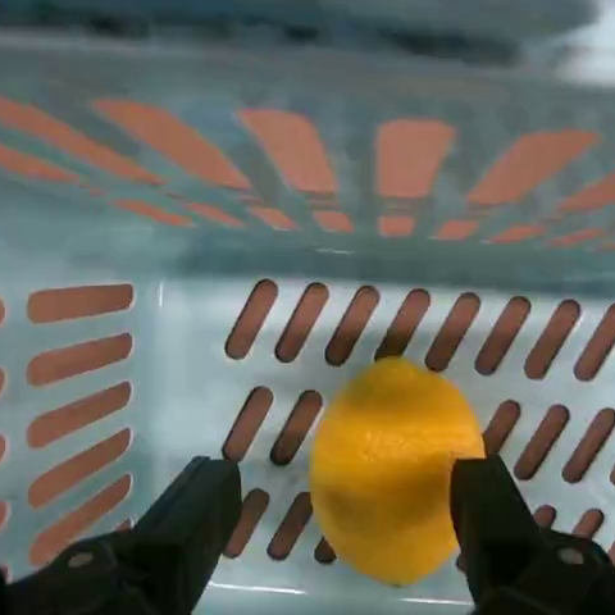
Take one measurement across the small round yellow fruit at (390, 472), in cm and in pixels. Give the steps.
Physical size ≈ 7.8 cm
Endpoints: (360, 572), (423, 367)
Size in pixels = sqrt((423 - 360)^2 + (572 - 367)^2) = 214 px
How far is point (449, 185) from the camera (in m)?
0.098
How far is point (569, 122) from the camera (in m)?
0.061
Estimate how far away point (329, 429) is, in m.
0.177
